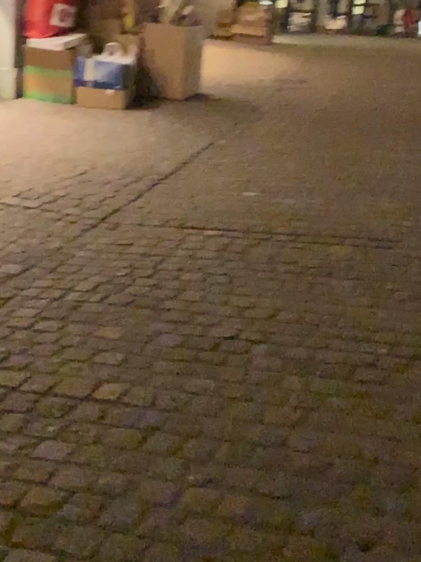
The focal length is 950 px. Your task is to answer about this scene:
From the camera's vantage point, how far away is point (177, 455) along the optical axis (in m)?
2.51

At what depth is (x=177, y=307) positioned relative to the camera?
3469mm

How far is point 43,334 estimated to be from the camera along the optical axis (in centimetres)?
326

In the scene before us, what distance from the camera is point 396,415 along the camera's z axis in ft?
8.76

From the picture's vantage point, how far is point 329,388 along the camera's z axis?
2.84 metres

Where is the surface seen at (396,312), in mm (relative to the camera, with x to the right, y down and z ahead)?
(654, 107, 3378)

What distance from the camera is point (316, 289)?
11.8ft

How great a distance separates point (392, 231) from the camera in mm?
4272

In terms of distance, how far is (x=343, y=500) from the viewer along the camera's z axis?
2298 mm

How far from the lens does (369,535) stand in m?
2.17

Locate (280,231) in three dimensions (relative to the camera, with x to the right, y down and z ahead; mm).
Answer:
(315, -223, 4299)
